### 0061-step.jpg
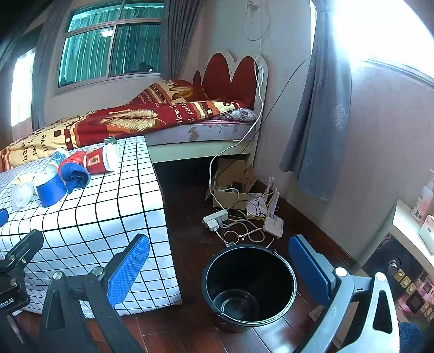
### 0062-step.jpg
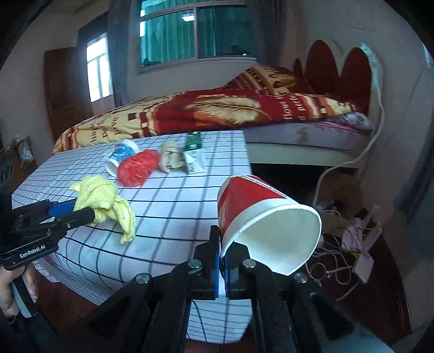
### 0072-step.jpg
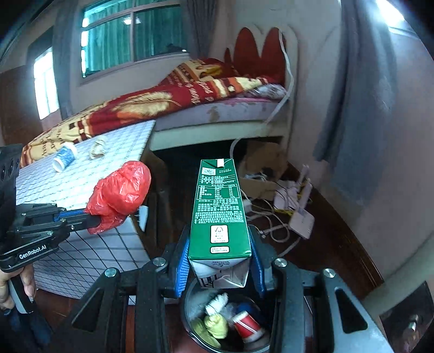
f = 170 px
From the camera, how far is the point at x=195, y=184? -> 0.97 metres
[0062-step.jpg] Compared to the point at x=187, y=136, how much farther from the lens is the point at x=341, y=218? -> 0.22 metres
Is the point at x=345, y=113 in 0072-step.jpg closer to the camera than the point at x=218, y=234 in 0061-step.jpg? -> yes
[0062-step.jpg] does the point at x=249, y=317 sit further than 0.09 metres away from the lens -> yes
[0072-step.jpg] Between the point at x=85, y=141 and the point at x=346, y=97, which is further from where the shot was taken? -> the point at x=85, y=141
